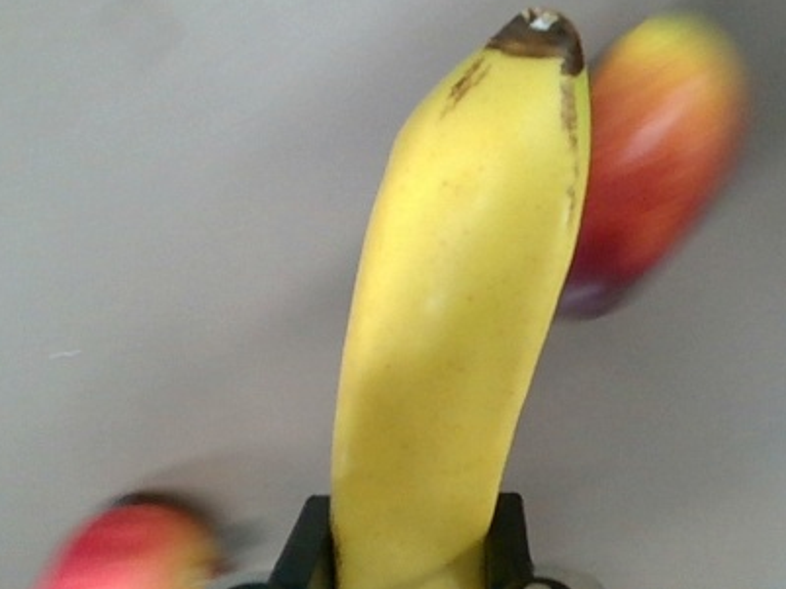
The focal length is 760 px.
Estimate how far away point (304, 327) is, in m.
0.359
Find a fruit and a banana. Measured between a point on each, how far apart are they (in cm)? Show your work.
Fruit: at (145, 554), depth ≈ 35.5 cm
Banana: at (470, 237), depth ≈ 12.6 cm
Difference across the image ≈ 20.9 cm
Depth difference = 35.5 − 12.6 = 22.9 cm
Straight-line distance = √(difference across the image² + depth difference²) = √(20.9² + 22.9²) = 31.0 cm
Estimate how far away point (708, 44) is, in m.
0.312
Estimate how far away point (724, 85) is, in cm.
28.9
